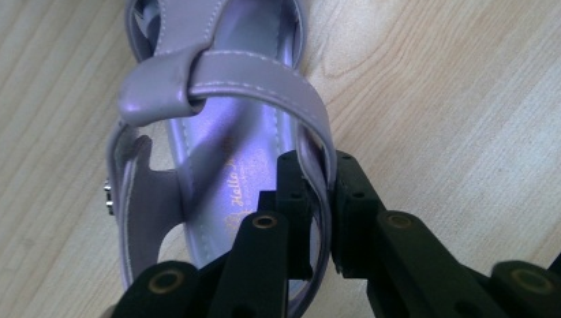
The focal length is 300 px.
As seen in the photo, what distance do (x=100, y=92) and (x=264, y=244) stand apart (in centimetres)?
11.8

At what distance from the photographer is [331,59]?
13.0 centimetres

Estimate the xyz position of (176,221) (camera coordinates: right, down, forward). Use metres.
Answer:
(-0.040, 0.024, 0.115)

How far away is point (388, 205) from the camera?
131mm

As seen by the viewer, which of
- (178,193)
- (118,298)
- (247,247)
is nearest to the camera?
(247,247)

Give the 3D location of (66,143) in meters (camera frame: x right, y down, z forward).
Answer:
(-0.100, -0.007, 0.138)

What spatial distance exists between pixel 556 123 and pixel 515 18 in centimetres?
4.9

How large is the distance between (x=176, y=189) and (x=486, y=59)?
0.462ft

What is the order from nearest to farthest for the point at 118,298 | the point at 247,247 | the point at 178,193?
the point at 247,247 → the point at 178,193 → the point at 118,298

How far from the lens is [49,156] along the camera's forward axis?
139mm

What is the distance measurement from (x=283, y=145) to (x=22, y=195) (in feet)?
0.419

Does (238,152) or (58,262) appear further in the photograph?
(58,262)

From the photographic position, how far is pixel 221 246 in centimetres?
12.3

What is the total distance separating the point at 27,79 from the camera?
13.8 centimetres

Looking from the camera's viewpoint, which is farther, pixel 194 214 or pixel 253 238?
pixel 194 214

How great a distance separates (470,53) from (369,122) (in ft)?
0.171

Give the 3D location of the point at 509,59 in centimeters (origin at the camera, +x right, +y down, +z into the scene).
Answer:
(9.9, -4.3, 12.6)

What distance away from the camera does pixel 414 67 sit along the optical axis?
0.419ft

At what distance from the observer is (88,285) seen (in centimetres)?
14.1

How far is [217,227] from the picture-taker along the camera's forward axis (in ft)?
0.402

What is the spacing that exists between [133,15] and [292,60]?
2.78 inches

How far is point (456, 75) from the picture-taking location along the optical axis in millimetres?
127
